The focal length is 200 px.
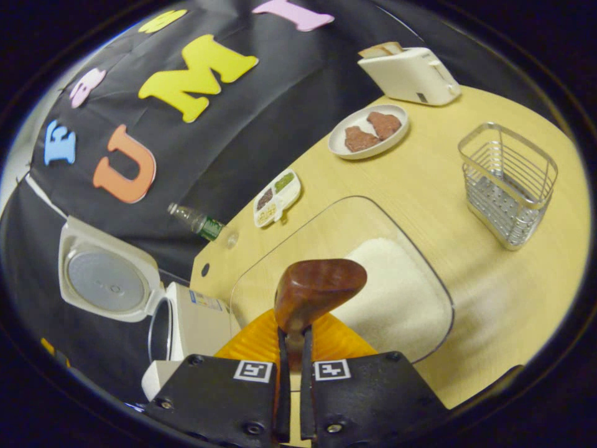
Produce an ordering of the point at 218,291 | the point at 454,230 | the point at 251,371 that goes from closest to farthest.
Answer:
the point at 251,371 < the point at 454,230 < the point at 218,291

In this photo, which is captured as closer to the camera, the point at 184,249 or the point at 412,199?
the point at 412,199

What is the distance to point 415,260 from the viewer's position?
8.29 inches

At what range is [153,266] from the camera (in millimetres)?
299

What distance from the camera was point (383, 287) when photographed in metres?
0.219

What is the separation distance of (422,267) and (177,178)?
0.794 meters

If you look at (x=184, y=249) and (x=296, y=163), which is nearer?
(x=296, y=163)

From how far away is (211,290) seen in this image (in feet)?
1.717

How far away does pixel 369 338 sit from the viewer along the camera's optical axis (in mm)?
186

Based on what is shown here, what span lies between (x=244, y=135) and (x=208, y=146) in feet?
0.447

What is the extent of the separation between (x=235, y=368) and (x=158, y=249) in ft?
3.206

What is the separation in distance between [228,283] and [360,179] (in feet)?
1.392

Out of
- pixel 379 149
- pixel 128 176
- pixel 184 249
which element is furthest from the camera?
pixel 184 249

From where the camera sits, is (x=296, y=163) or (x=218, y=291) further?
(x=296, y=163)

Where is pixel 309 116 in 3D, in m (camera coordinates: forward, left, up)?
(0.593, -0.042, 0.418)

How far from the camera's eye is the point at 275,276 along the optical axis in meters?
0.373

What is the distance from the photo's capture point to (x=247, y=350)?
80 millimetres

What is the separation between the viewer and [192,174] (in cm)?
64.6

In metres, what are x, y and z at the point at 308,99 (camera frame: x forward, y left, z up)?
(0.552, -0.039, 0.477)

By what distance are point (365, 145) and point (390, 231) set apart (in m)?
0.237

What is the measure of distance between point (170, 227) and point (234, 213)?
311 millimetres

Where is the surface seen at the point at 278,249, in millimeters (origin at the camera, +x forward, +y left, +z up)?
(416, 41, -62)

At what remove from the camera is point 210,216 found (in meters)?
0.754
